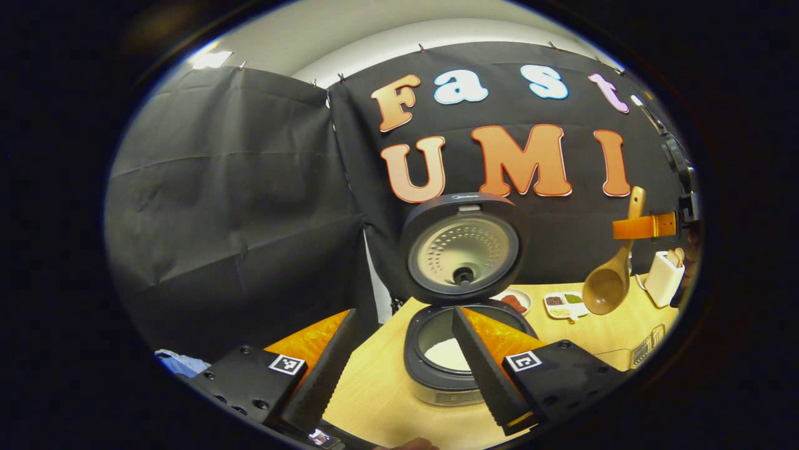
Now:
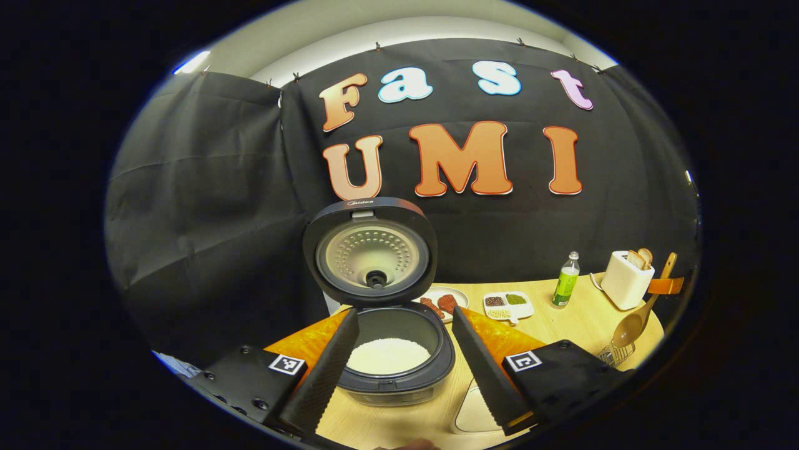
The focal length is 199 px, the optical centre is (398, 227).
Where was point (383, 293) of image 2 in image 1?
[465, 290]
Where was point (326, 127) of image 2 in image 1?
[383, 128]
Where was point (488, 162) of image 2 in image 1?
[548, 164]
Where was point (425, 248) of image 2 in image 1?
[516, 244]
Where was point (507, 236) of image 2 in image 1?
[566, 237]
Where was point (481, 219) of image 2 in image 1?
[543, 220]
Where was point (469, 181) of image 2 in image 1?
[531, 183]
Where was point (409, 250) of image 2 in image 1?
[501, 246]
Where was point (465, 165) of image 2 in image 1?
[528, 167]
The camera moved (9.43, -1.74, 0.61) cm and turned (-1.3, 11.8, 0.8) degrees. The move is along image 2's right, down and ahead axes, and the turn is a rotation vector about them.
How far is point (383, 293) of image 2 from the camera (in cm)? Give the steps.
Match in image 1: (465, 290)
Lens distortion: too large to triangulate
Depth by eye ≈ 39.3 cm
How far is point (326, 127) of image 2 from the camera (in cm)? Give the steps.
Match in image 1: (383, 128)
Lens distortion: too large to triangulate
Depth by eye ≈ 79.3 cm
